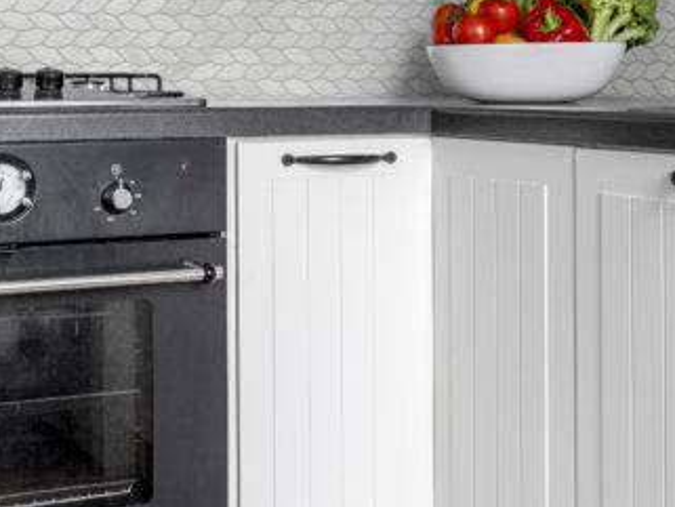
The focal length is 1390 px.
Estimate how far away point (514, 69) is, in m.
2.170
